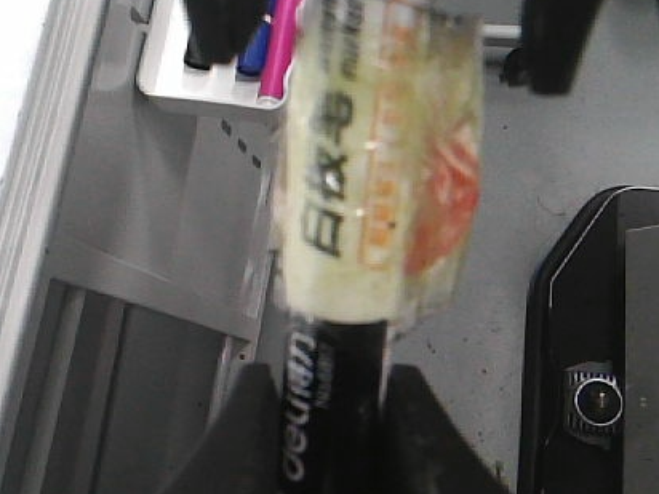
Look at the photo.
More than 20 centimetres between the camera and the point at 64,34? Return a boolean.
True
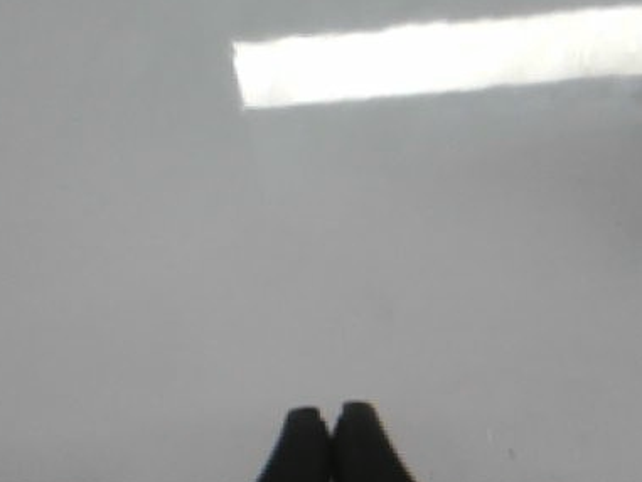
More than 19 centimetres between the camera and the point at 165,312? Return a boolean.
True
